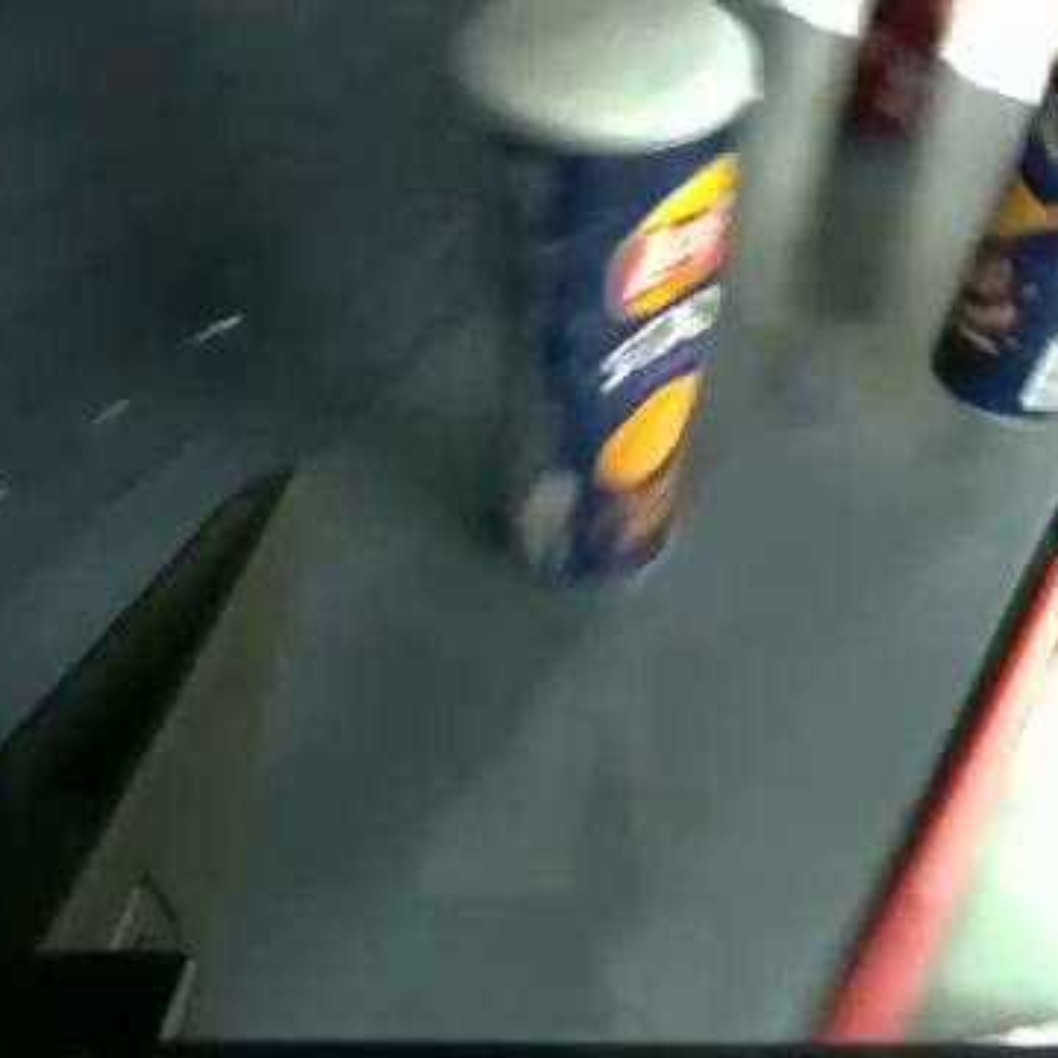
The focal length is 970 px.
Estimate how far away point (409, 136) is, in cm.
37.8
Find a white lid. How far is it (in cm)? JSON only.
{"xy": [601, 74], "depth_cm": 21.7}
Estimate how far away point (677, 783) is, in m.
0.334
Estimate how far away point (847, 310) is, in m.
0.475
